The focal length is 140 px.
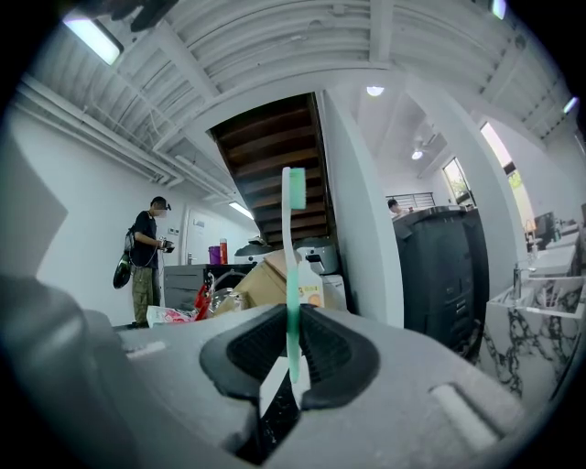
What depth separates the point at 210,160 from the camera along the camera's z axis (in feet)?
6.311

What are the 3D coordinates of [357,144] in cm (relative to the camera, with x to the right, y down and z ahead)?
(41.5, -59.5, 77.0)

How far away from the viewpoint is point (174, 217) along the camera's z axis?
6.734 feet

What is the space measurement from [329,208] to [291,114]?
150.1 cm

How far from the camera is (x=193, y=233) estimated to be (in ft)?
8.048

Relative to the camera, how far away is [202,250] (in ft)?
8.619

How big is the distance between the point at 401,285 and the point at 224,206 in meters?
3.988

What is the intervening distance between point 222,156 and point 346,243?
202.3cm

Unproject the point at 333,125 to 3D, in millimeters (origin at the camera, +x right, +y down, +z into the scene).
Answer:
(386, -1069, 1128)

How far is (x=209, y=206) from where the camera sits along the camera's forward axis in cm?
296.4

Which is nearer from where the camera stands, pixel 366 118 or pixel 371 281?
pixel 371 281

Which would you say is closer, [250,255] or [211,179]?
[250,255]

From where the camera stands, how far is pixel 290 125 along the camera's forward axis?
4.686ft

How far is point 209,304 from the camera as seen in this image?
1.838 ft

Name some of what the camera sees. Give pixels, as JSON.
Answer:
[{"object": "toothbrush", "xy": [293, 275]}]

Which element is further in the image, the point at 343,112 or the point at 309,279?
the point at 343,112

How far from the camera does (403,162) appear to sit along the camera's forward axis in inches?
221.56

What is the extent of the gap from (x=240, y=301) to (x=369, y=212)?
770 mm
